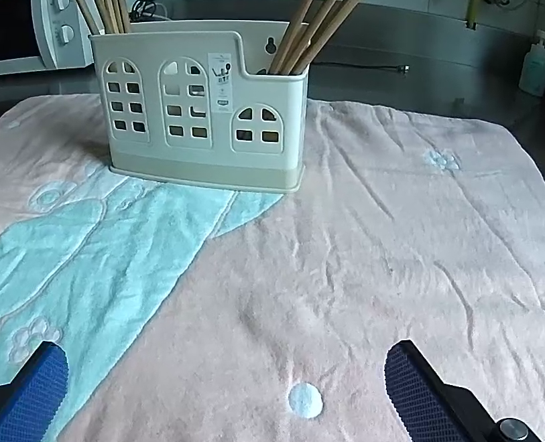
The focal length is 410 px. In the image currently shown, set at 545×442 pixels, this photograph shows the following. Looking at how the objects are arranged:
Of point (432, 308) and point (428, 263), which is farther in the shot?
point (428, 263)

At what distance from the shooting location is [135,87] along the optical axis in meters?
0.34

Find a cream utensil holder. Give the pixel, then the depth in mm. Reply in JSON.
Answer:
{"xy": [202, 105], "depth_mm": 334}

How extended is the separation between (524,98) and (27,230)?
97.0 cm

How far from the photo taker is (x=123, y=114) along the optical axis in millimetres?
359

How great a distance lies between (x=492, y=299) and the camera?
0.881 feet

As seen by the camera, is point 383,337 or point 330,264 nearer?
point 383,337

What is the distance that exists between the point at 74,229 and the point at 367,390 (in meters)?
0.26

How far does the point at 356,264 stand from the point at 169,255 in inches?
5.41

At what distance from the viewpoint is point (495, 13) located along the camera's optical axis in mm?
888

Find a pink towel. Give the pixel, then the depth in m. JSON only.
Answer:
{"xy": [413, 246], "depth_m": 0.316}

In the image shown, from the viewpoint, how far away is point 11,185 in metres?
0.37

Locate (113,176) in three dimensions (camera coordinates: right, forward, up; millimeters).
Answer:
(-158, 390, 45)

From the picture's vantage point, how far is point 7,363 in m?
0.21

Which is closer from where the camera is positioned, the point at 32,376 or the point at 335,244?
the point at 32,376

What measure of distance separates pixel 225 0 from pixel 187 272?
3.090ft

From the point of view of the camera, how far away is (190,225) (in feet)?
1.07

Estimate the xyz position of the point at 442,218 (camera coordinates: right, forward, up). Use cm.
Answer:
(15.3, 34.8, 0.3)

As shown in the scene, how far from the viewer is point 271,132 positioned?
342 mm

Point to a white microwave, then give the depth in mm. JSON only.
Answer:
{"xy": [4, 28], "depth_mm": 734}
